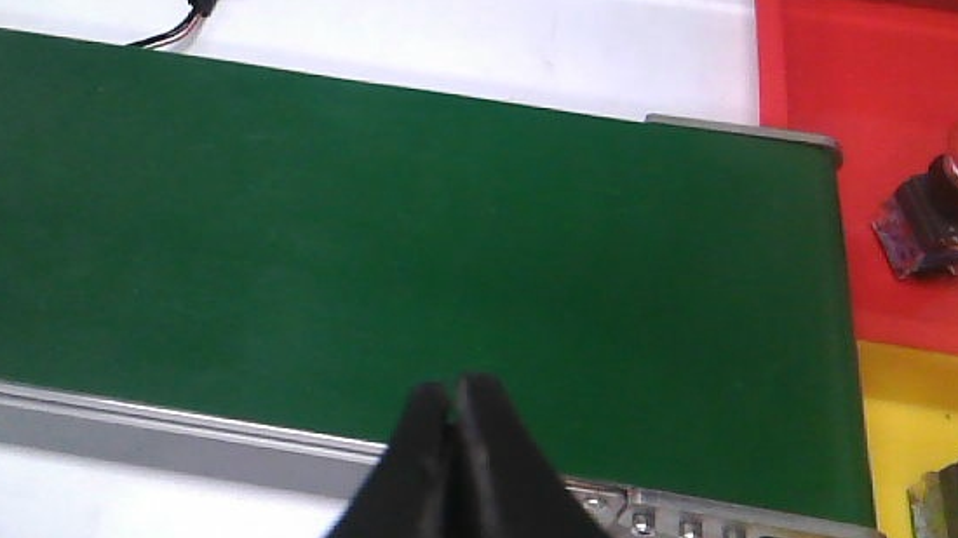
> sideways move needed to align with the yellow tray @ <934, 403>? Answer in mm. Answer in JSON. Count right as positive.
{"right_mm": 194}
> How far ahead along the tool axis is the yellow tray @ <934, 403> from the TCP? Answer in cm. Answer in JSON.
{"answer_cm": 20.7}
